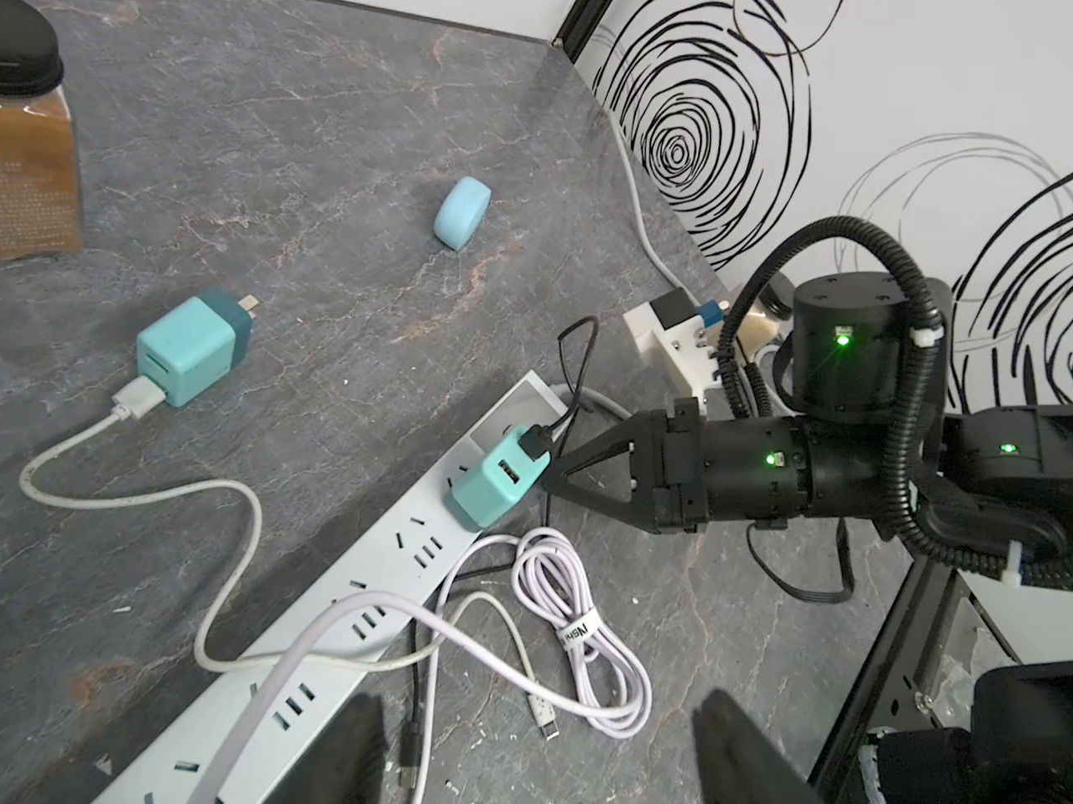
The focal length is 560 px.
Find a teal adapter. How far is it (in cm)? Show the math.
Location: (494, 483)
Edges: (462, 515), (547, 433)
Size in pixels = sqrt((547 - 462)^2 + (515 - 433)^2) = 118 px
True size ≈ 5.9 cm
Depth = focal length * true size / size in pixels = 560 * 5.9 / 118 = 28.0 cm
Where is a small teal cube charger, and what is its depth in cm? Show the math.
Location: (461, 213)
Edges: (443, 242), (480, 181)
Size in pixels = sqrt((480 - 443)^2 + (242 - 181)^2) = 71 px
True size ≈ 5.2 cm
Depth = focal length * true size / size in pixels = 560 * 5.2 / 71 = 41.0 cm
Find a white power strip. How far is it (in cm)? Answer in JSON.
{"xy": [400, 557], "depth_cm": 27.3}
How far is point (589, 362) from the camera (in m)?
0.46
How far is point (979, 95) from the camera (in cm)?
50.7
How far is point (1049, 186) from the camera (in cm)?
49.0
